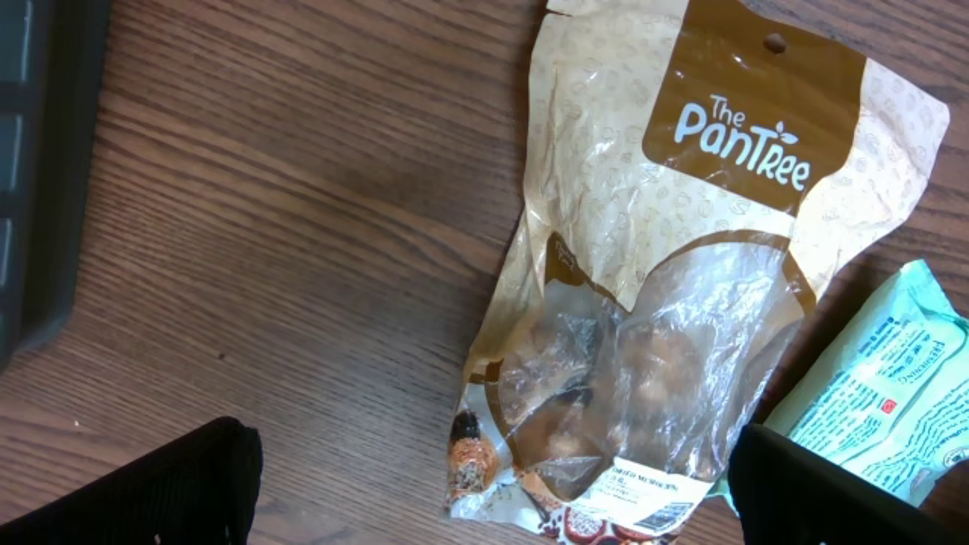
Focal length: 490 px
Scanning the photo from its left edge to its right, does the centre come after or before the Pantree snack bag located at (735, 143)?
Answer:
before
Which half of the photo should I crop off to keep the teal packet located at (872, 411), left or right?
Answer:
left
